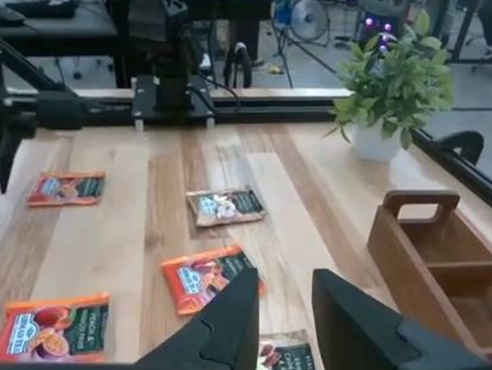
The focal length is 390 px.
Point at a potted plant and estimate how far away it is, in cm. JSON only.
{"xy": [391, 83], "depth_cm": 46.3}
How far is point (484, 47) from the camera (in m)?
4.170
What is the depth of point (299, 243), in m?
0.389
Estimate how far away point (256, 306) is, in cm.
8.6
